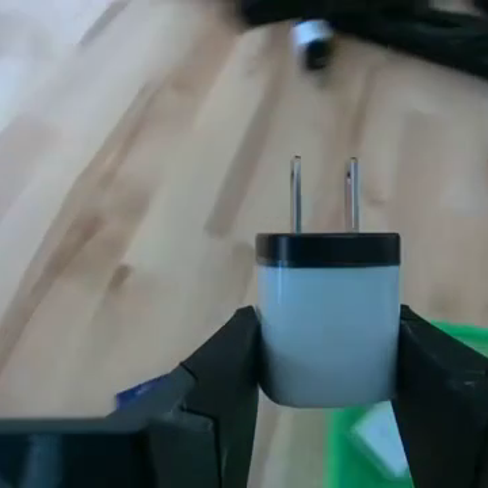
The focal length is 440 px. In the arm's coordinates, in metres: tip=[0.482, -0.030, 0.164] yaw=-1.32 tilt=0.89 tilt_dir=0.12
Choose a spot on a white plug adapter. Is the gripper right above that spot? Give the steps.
White plug adapter: pixel (328, 319)
Spot straight below the gripper: (323, 324)
Gap right in the image ≈ -0.005 m
Gap up in the image ≈ -0.009 m
Image right, in the arm's axes = (cos(yaw), sin(yaw)) = (cos(-1.32), sin(-1.32)) = (0.248, -0.969)
Image up, in the arm's axes = (-sin(yaw), cos(yaw)) = (0.969, 0.248)
Move = gap right × image right + gap up × image up = -0.005 × (0.248, -0.969) + (-0.009) × (0.969, 0.248) = (-0.010, 0.003) m
New position = tip + move = (0.482, -0.030) + (-0.010, 0.003) = (0.472, -0.027) m
Distance to move = √((-0.010)² + 0.003²) = 0.010 m
Lined up (within 0.02 m)? 0.010 < 0.02, so yes
